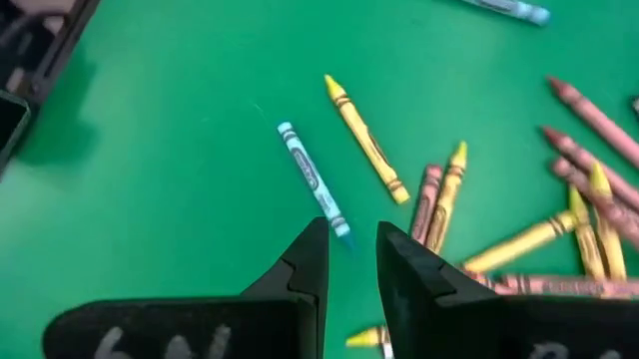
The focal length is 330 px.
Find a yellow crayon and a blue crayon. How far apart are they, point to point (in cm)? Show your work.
Yellow crayon: pixel (364, 140), depth ≈ 20.2 cm
Blue crayon: pixel (312, 179), depth ≈ 20.0 cm
Offset in the image plane ≈ 4.1 cm
Depth offset = 20.2 - 20.0 = 0.2 cm
Total distance = sqrt(offset in the image plane^2 + depth offset^2) = sqrt(4.1^2 + 0.2^2) = 4.1 cm
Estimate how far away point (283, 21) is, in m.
0.22
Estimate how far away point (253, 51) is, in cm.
21.9
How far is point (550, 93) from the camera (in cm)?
20.5
